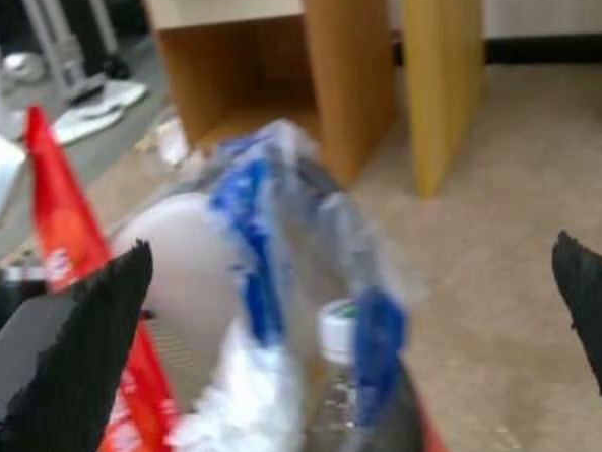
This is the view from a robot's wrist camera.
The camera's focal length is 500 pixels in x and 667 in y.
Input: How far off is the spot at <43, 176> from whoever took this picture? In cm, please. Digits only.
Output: 29.9
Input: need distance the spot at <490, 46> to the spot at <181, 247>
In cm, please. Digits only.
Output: 113.2
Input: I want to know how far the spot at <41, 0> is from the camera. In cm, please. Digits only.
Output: 176.4
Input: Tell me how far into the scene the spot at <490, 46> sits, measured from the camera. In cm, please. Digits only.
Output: 121.5
